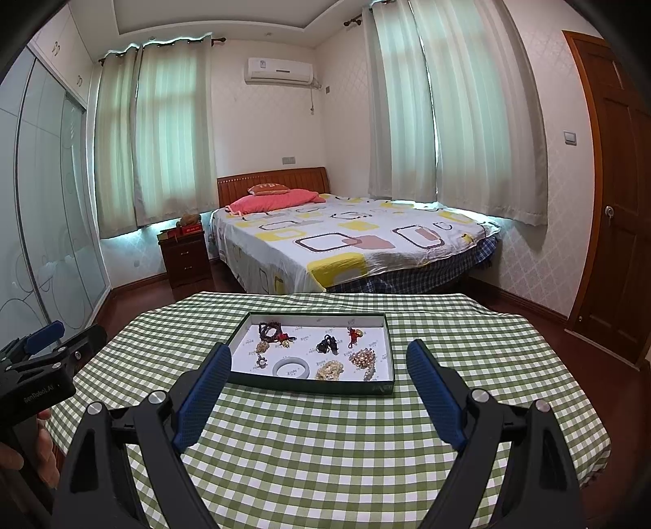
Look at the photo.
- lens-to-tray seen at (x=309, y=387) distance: 0.39 m
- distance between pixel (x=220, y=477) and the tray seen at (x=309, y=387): 0.21 m
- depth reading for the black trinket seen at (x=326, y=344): 0.51 m
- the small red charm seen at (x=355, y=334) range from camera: 0.54 m
